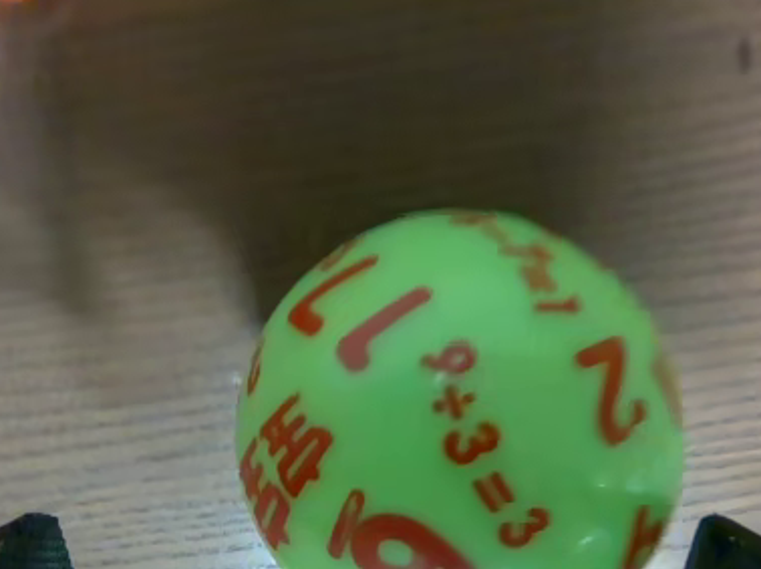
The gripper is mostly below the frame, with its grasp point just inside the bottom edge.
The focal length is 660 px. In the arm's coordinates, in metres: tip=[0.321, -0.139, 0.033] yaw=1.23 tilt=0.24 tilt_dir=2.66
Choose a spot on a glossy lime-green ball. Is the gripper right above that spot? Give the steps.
Glossy lime-green ball: at (462, 437)
Where the gripper would land: (361, 551)
Error right in the picture ≈ 0.010 m
Error up in the picture ≈ 0.026 m
Picture right, in the arm's axes = (cos(yaw), sin(yaw)) = (cos(1.23), sin(1.23)) = (0.334, 0.942)
Picture up, in the arm's axes = (-sin(yaw), cos(yaw)) = (-0.942, 0.334)
Move = error right × picture right + error up × picture up = 0.010 × (0.334, 0.942) + 0.026 × (-0.942, 0.334) = (-0.021, 0.018) m
New position = tip + move = (0.321, -0.139) + (-0.021, 0.018) = (0.300, -0.121) m
Distance to move = √((-0.021)² + 0.018²) = 0.028 m
Lined up (within 0.02 m)? 0.028 ≥ 0.02, so no
